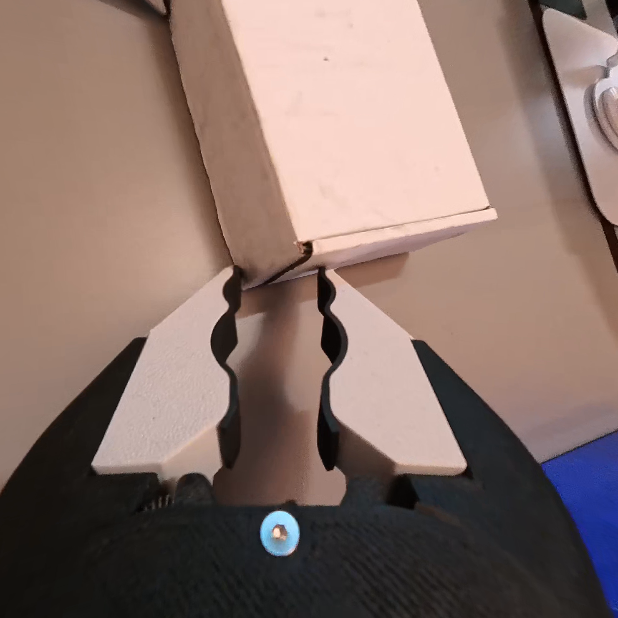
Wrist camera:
Along the camera's depth axis, how much farther is point column 494, row 391 than point column 387, row 211?
[A] 3.6 in [B] 7.2 in [C] 1.8 in
A
Tell me how far into the scene point column 427, row 11 sits, measured from the camera.
[A] 10.3 in [B] 2.8 in [C] 1.4 in [D] 5.3 in
A
Say whether point column 360, row 150 is located less than 2 in from the camera that shot this.
[A] No [B] Yes
A
How far from the camera would you say point column 119, row 233 is?
[A] 5.3 in [B] 11.3 in
A
Depth of point column 112, row 215 from the viewer?
[A] 3.7 in [B] 5.2 in [C] 2.6 in
B
How far back from the lens is point column 555, row 70?
[A] 7.6 in [B] 13.4 in [C] 4.3 in [D] 2.5 in
B
